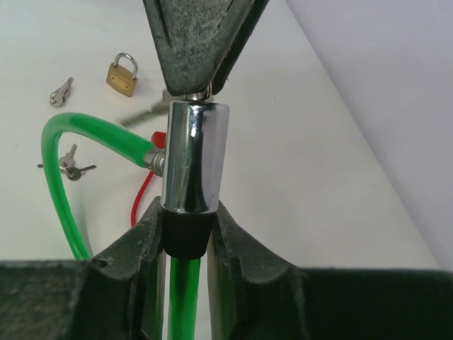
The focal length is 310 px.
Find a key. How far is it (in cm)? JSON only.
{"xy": [59, 95], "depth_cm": 35.3}
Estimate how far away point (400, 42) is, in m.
0.51
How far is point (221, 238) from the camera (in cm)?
9.5
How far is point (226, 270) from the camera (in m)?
0.08
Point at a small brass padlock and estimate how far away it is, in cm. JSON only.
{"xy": [122, 79], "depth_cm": 37.6}
